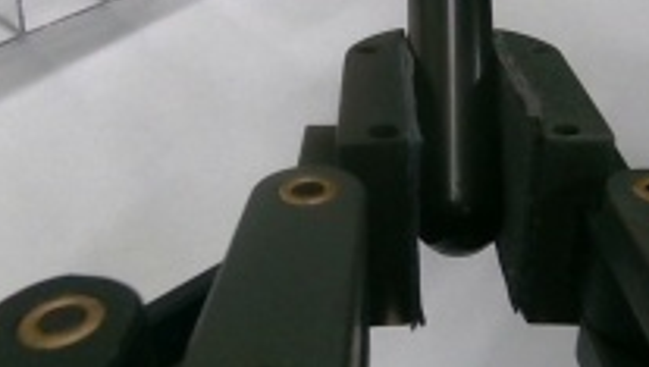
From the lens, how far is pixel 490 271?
253 millimetres

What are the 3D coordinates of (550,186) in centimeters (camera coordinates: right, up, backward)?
(2.9, 0.0, -8.4)

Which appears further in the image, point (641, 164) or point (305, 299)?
point (641, 164)

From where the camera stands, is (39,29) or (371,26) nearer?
(39,29)

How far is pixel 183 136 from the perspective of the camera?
0.890ft

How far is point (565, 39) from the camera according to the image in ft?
1.255

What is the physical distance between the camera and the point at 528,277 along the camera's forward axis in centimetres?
9.0

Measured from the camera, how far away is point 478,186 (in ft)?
0.334

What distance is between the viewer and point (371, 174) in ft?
0.283

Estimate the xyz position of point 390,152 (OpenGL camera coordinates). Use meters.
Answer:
(0.009, 0.004, -0.085)

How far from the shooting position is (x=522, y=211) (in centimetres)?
8.9

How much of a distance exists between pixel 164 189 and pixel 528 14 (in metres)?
0.249

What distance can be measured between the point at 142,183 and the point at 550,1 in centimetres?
28.2

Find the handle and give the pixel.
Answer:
(446, 14)

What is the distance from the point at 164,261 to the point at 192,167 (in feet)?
0.143

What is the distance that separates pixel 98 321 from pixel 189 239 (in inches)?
6.93

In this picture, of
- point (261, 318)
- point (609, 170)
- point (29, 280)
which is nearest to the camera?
point (261, 318)

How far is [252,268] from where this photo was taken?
2.71 inches
